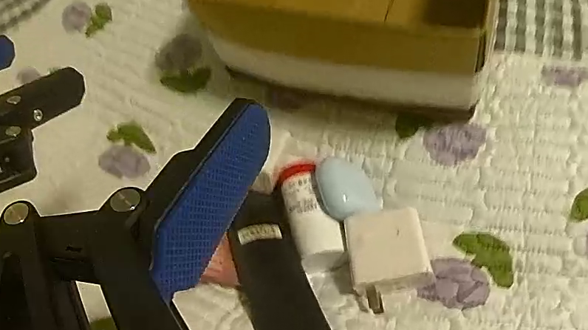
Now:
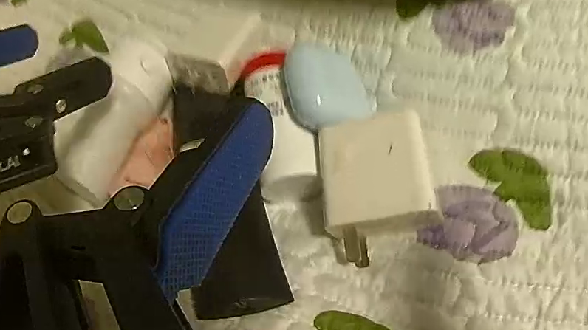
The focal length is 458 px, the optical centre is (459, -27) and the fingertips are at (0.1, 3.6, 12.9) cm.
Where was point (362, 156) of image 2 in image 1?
[377, 237]
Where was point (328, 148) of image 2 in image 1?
[352, 232]
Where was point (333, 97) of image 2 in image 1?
[354, 196]
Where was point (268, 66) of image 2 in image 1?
[301, 173]
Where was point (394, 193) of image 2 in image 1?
[401, 262]
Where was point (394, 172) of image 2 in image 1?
[401, 248]
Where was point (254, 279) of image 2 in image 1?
[305, 321]
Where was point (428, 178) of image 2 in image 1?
[425, 252]
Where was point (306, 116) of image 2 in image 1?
[334, 209]
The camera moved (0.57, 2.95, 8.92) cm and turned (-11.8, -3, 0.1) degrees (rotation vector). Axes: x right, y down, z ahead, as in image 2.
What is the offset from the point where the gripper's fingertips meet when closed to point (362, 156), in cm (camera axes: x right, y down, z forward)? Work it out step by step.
Same point in image 1: (377, 237)
Lens distortion: too large to triangulate
Depth by eye ≈ 18.4 cm
Right of the camera ≈ -4.2 cm
Down from the camera ≈ 8.0 cm
From the fingertips = (right, down, depth) − fingertips = (-4.2, 8.0, 18.4) − (0.1, 3.6, 12.9) = (-4.3, 4.4, 5.5) cm
Is that point where the fingertips would close? no
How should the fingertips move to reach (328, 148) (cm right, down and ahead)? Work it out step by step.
Same point in image 1: (352, 232)
Lens distortion: too large to triangulate
Depth by eye ≈ 18.7 cm
Right of the camera ≈ -5.8 cm
Down from the camera ≈ 7.8 cm
From the fingertips = (right, down, depth) − fingertips = (-5.8, 7.8, 18.7) − (0.1, 3.6, 12.9) = (-5.9, 4.2, 5.8) cm
Is that point where the fingertips would close? no
